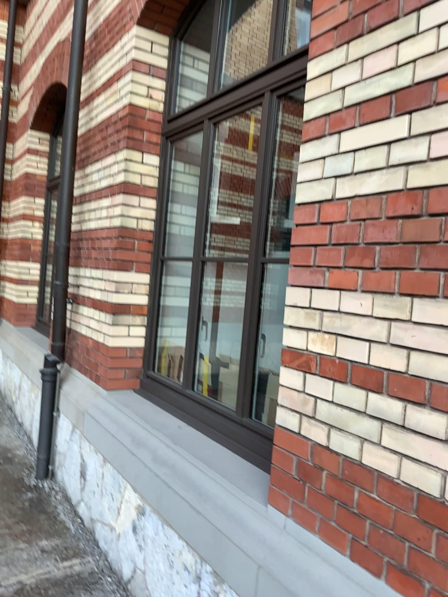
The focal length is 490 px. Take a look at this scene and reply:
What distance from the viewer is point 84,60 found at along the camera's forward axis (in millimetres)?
3557

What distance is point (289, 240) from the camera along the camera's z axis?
1744 millimetres

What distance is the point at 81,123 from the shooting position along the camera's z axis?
3.70 metres

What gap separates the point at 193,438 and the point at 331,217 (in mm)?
1415

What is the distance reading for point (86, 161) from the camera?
3.69 metres

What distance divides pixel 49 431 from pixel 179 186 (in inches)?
81.1

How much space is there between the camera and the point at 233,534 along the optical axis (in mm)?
1786

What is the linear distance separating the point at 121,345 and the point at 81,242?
87 cm

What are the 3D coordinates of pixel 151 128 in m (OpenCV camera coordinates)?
(-0.47, -1.08, 3.26)

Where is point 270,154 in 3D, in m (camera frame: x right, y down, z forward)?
(0.22, -0.64, 2.29)

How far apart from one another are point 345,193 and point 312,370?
0.57 meters

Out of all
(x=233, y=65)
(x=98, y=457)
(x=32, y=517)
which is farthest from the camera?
(x=233, y=65)

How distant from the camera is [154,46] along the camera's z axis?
3.24m

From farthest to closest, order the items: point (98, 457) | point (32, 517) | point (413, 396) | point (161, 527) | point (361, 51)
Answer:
point (32, 517) → point (98, 457) → point (161, 527) → point (361, 51) → point (413, 396)

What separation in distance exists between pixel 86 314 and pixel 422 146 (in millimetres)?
2710

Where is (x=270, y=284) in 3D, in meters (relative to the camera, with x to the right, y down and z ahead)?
(0.22, -0.03, 2.29)

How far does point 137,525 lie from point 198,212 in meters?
1.68

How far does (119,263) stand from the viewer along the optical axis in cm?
328

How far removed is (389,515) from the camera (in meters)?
1.32

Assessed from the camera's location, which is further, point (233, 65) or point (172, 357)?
point (233, 65)

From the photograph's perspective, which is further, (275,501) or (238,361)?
(238,361)

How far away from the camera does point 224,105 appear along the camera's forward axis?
8.47 feet

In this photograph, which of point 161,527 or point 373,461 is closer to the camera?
point 373,461
